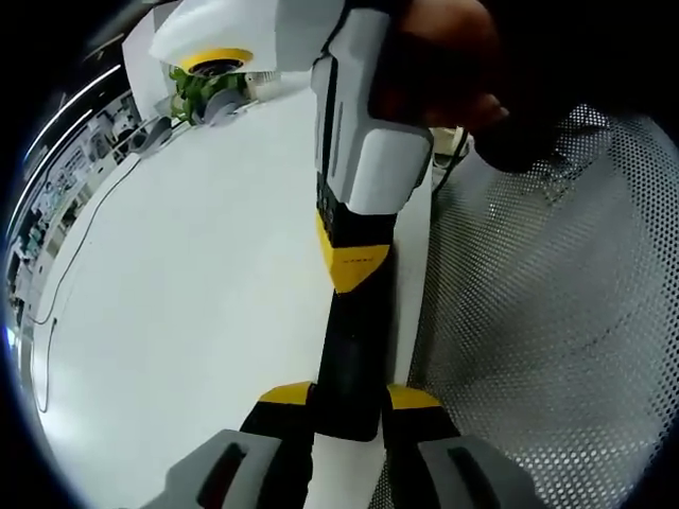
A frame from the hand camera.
<question>Where in the image do you see a black remote, and how far from the camera (in mm)? If something is missing from the image, reply NOT_FOUND.</question>
<answer>(349, 349), 123 mm</answer>
